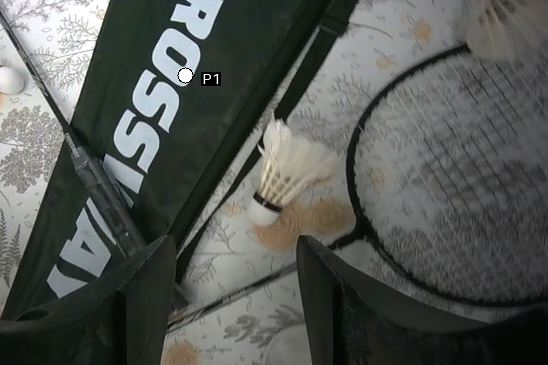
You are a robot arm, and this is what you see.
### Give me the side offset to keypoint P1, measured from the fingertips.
Left 4.5 centimetres

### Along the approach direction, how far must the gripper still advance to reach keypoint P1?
About 23.1 centimetres

